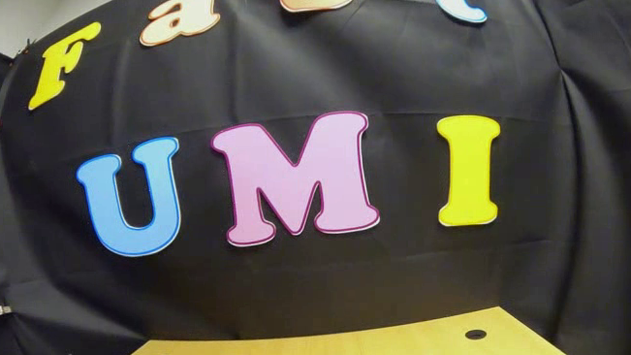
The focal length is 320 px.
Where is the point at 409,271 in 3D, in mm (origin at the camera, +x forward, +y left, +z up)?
(719, -235, -257)

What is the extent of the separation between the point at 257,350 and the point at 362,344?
27.4cm

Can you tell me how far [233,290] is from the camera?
0.729 metres

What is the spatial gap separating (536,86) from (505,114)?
7.11 inches

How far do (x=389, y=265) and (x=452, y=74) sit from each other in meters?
0.577

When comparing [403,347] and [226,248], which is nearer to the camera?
[403,347]

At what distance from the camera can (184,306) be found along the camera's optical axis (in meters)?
0.747

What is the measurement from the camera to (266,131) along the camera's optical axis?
2.311ft

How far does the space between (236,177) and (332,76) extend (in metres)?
0.352

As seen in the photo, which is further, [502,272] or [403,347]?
[502,272]

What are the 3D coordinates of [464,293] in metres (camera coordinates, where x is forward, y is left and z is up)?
(0.718, -0.406, -0.337)

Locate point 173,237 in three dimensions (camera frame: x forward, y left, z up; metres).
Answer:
(0.701, 0.350, -0.150)

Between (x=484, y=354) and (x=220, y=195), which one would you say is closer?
(x=484, y=354)

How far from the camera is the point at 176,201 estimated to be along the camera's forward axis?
69.7cm

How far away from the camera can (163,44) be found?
0.705 m

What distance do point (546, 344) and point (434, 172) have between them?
1.747 feet

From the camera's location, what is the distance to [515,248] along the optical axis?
70.1 cm

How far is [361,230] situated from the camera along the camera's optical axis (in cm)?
71.5

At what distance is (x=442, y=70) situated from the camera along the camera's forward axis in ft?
2.327

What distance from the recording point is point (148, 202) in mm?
696

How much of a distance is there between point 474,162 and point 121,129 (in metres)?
0.886
